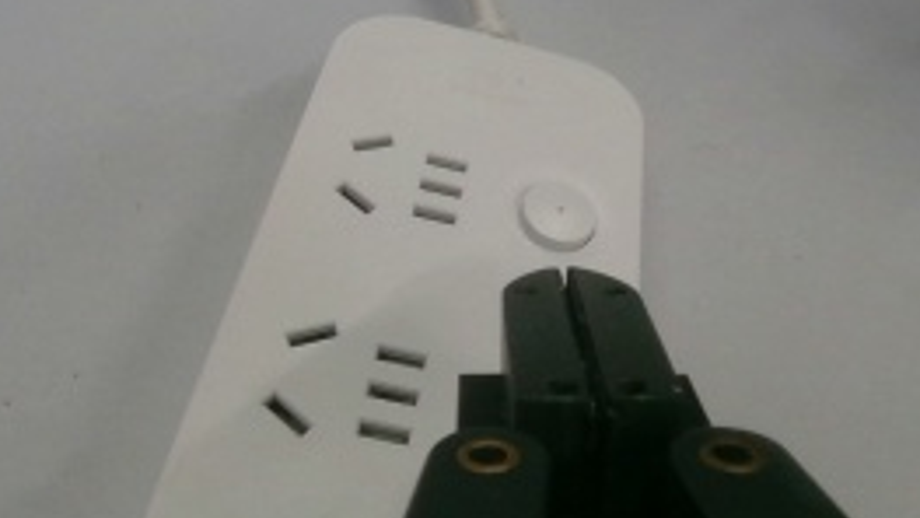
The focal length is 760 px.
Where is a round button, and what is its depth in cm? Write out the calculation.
Pixel: (554, 211)
Opposite edges: (522, 217), (592, 217)
Span in pixels = 592 - 522 = 70 px
Actual span ≈ 1.3 cm
Distance from the camera = focal length × actual span / span in pixels = 760 × 1.3 / 70 = 14.1 cm
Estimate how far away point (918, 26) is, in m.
0.262
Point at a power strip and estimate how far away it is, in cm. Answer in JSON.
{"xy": [456, 183], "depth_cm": 14.0}
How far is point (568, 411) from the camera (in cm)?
7.8
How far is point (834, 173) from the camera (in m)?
0.210
